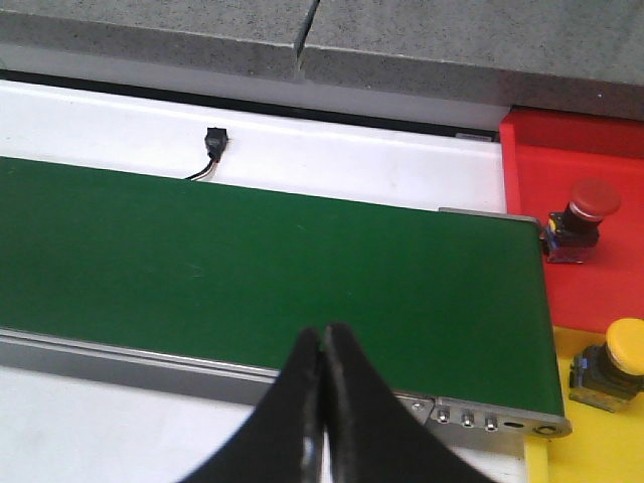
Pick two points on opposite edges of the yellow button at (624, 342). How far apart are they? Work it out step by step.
Real span: about 3.4 cm
Opposite edges: (624, 318), (624, 371)
Span in pixels = 371 - 318 = 53 px
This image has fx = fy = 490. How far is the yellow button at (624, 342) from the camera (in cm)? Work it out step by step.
Depth = focal length * real span / span in pixels = 490 * 3.4 / 53 = 31.4 cm
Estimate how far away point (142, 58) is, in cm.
51.9
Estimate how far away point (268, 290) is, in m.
0.34
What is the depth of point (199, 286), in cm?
33.7
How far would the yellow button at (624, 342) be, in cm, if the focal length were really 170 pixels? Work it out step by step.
Depth = focal length * real span / span in pixels = 170 * 3.4 / 53 = 10.9 cm
